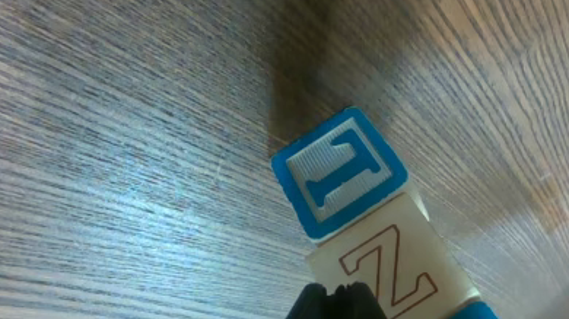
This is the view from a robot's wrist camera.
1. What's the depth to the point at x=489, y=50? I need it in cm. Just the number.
13.8
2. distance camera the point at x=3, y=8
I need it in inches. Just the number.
3.3
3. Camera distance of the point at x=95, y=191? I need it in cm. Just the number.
12.0
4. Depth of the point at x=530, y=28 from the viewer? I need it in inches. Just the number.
5.4
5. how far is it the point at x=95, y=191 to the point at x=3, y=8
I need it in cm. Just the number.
4.9
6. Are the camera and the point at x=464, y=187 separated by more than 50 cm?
no
